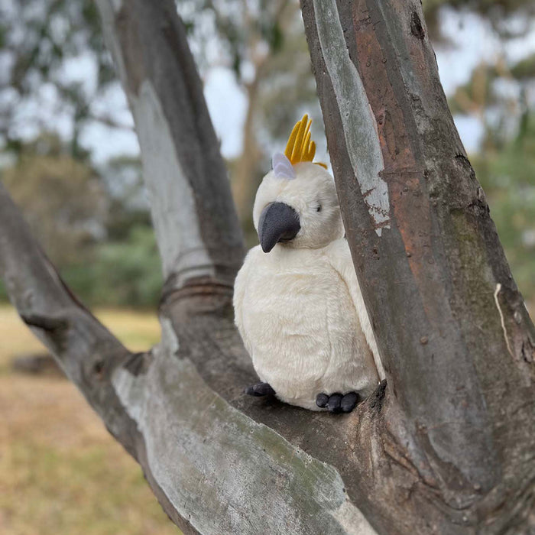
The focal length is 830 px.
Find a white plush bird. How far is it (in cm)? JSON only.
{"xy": [305, 290], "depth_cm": 82.2}
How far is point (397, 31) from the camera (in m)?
0.738
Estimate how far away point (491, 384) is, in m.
0.694
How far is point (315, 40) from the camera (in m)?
0.771
